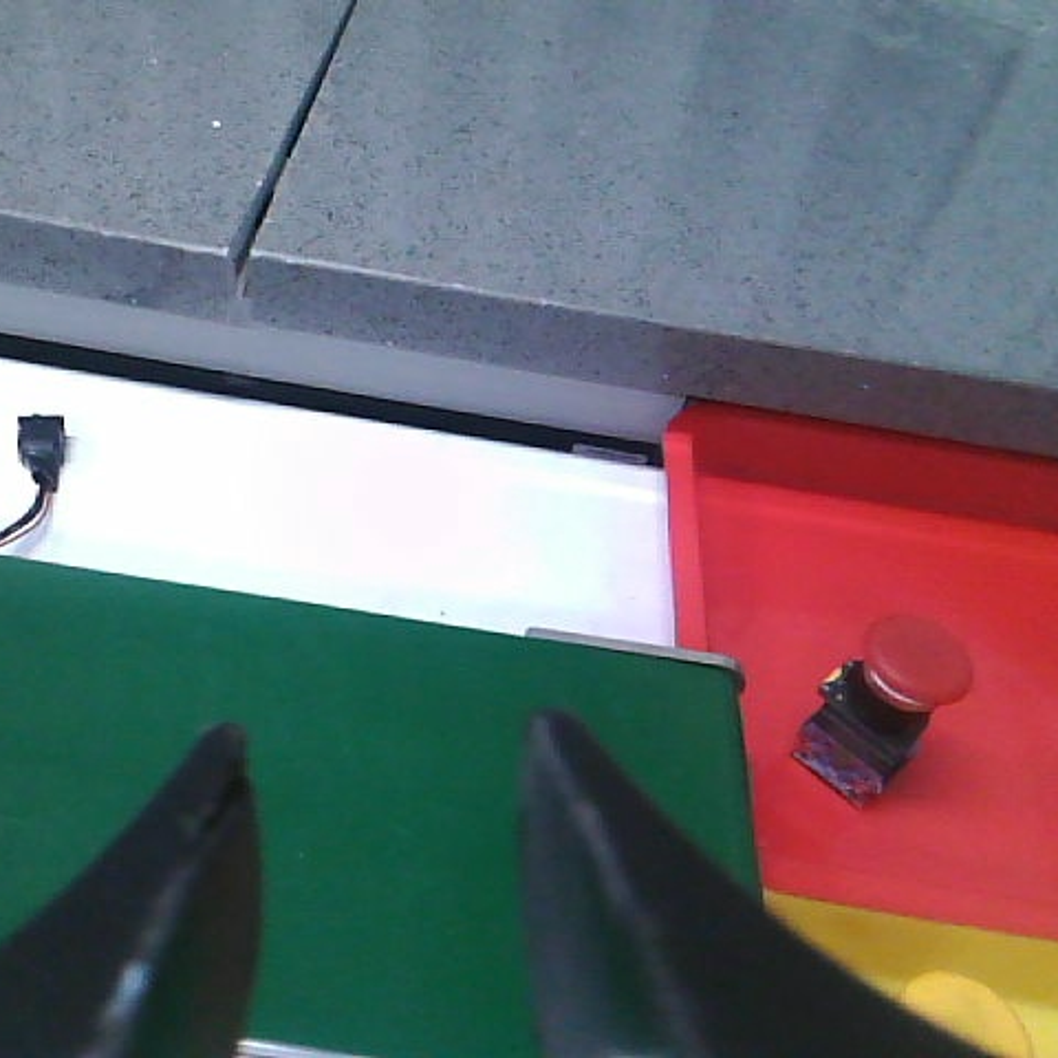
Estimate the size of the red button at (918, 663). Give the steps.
Real size ≈ 3.7 cm
Edge pixels: (865, 663), (970, 663)
Size in pixels = 970 - 865 = 105 px
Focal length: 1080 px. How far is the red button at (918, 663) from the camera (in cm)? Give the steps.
Distance from the camera = focal length * real size / size in pixels = 1080 * 3.7 / 105 = 38.1 cm
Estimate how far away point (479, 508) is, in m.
0.524
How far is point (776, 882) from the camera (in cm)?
37.3
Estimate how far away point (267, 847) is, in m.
0.328
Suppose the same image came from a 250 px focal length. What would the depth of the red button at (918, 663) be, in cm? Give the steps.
Distance from the camera = focal length * real size / size in pixels = 250 * 3.7 / 105 = 8.8 cm
